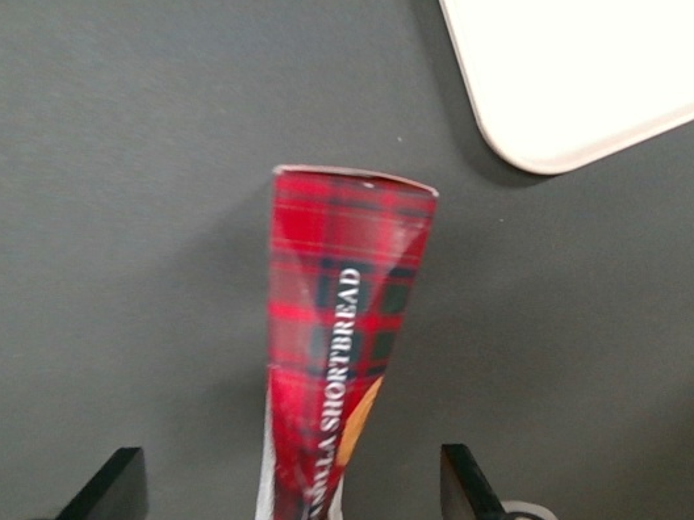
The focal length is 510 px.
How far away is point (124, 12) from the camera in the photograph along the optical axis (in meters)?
0.20

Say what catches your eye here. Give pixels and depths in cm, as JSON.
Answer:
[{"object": "carton", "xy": [343, 361], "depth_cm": 12.2}]

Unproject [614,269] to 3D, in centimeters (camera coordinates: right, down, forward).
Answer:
(12.9, 0.5, 25.0)

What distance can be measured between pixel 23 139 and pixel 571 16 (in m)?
0.23

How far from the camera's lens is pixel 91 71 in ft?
0.66

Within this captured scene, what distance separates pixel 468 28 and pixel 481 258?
0.10 meters

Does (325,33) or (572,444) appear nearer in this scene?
(325,33)

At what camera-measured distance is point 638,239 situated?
0.820ft

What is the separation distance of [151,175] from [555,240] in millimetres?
183

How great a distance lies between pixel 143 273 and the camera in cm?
21.5

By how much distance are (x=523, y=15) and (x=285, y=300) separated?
0.558ft

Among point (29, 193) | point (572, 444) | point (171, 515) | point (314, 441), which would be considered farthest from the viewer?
point (572, 444)

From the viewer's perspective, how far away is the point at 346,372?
4.84 inches

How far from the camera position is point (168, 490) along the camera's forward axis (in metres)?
0.23

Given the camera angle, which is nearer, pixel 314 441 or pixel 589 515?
pixel 314 441

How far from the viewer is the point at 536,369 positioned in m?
0.25

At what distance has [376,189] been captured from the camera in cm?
12.0

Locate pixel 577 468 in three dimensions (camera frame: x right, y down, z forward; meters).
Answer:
(0.121, 0.110, 0.266)
